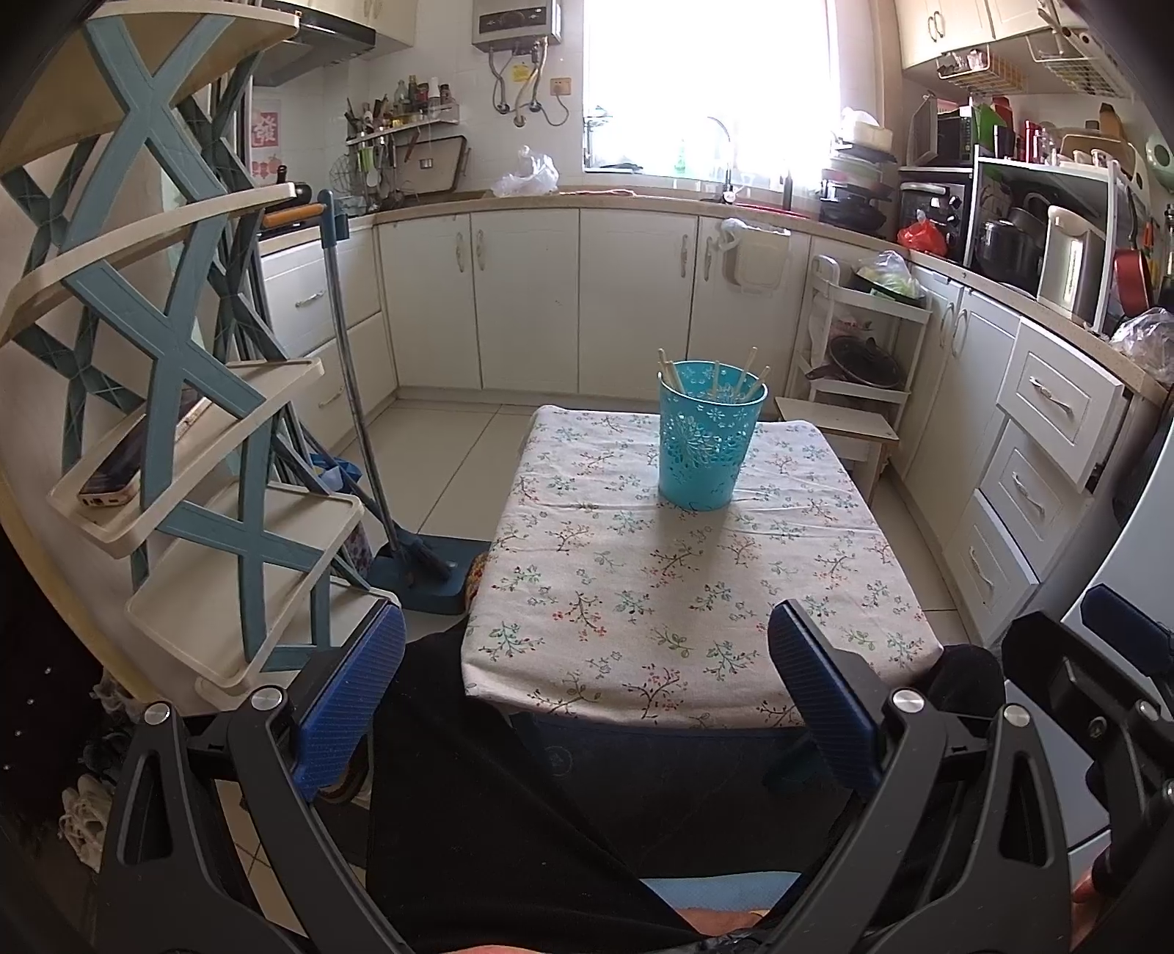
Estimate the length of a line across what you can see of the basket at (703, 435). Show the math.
True span ≈ 11.1 cm
Edge pixels: (660, 420), (746, 450)
Span in the image = √((746 - 660)² + (450 - 420)²) = 91 px
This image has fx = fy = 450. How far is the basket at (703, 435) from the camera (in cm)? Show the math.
Distance = focal length · true span / span in the image = 450 · 11.1 / 91 = 54.9 cm
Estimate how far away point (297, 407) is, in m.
1.140
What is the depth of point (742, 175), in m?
1.520
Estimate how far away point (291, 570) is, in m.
0.358
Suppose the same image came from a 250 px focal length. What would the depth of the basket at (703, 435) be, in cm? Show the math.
Distance = focal length · true span / span in the image = 250 · 11.1 / 91 = 30.5 cm
